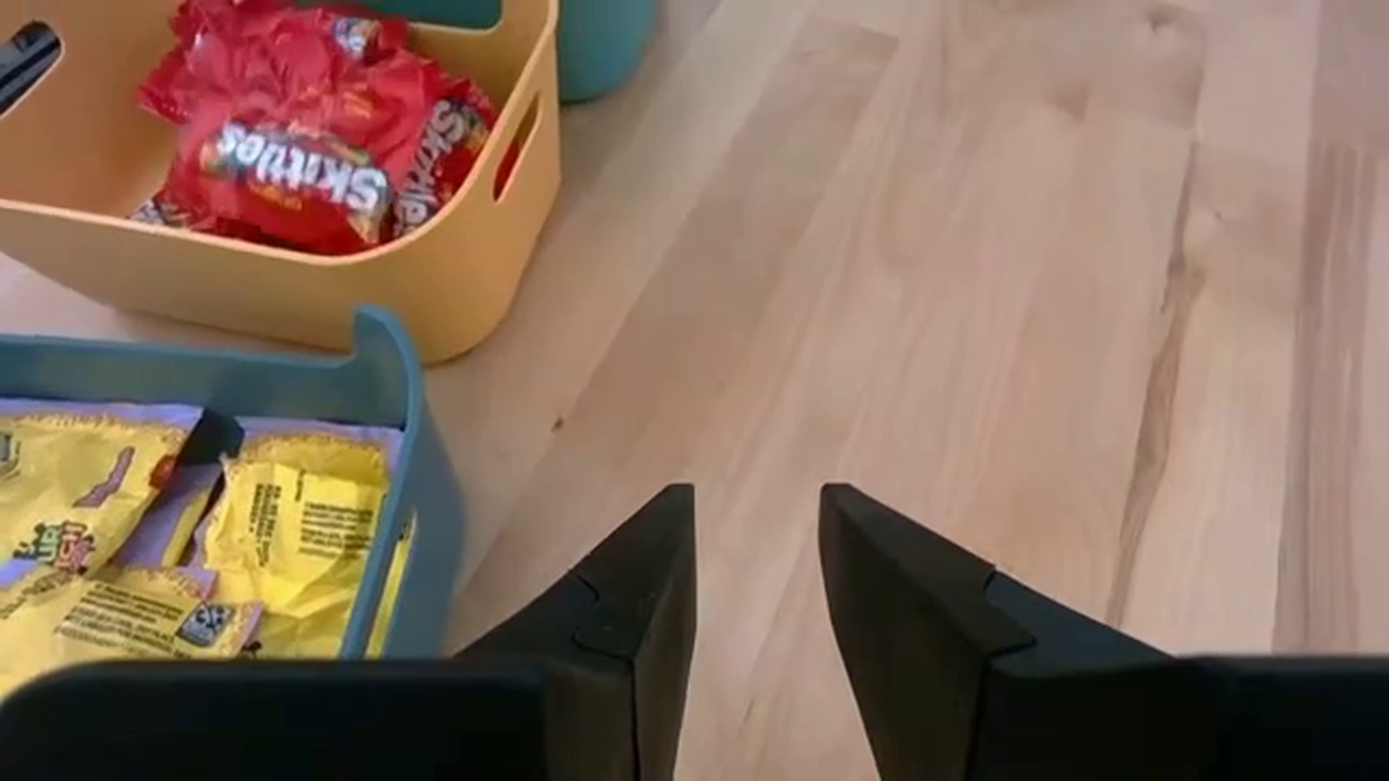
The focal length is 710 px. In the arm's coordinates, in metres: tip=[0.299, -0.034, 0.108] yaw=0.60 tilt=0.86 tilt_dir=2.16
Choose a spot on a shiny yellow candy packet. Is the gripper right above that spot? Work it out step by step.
Shiny yellow candy packet: pixel (90, 454)
Spot straight below the gripper: (730, 651)
Gap right in the picture: about -0.202 m
Gap up in the picture: about 0.055 m
Picture right, in the arm's axes = (cos(yaw), sin(yaw)) = (cos(0.60), sin(0.60)) = (0.825, 0.565)
Picture up, in the arm's axes = (-sin(yaw), cos(yaw)) = (-0.565, 0.825)
Move = gap right * picture right + gap up * picture up = -0.202 * (0.825, 0.565) + 0.055 * (-0.565, 0.825) = (-0.198, -0.069) m
Target = tip + move = (0.299, -0.034) + (-0.198, -0.069) = (0.101, -0.103) m
Length of the move = sqrt((-0.198)^2 + (-0.069)^2) = 0.210 m
Lined up (within 0.02 m)? 0.210 >= 0.02, so no
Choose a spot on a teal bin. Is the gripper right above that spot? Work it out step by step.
Teal bin: pixel (610, 53)
Spot straight below the gripper: (730, 651)
Gap right in the picture: about -0.047 m
Gap up in the picture: about 0.233 m
Picture right, in the arm's axes = (cos(yaw), sin(yaw)) = (cos(0.60), sin(0.60)) = (0.825, 0.565)
Picture up, in the arm's axes = (-sin(yaw), cos(yaw)) = (-0.565, 0.825)
Move = gap right * picture right + gap up * picture up = -0.047 * (0.825, 0.565) + 0.233 * (-0.565, 0.825) = (-0.170, 0.166) m
Target = tip + move = (0.299, -0.034) + (-0.170, 0.166) = (0.129, 0.132) m
Length of the move = sqrt((-0.170)^2 + 0.166^2) = 0.238 m
Lined up (within 0.02 m)? 0.238 >= 0.02, so no
